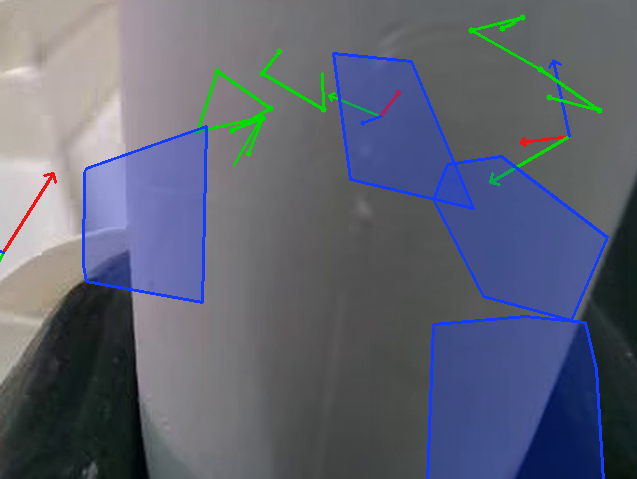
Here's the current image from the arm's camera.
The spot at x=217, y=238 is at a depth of 5.1 centimetres.
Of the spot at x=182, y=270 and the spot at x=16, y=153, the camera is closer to the spot at x=182, y=270.
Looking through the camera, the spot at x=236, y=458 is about 5.7 centimetres away.
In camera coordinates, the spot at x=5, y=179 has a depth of 22.4 centimetres.
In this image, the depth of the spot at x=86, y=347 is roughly 6.2 centimetres.
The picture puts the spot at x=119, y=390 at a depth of 5.9 centimetres.
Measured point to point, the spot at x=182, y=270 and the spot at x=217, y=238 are 0.4 centimetres apart.
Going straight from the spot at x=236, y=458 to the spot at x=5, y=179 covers 19.6 centimetres.
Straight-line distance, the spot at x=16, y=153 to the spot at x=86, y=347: 19.3 centimetres.
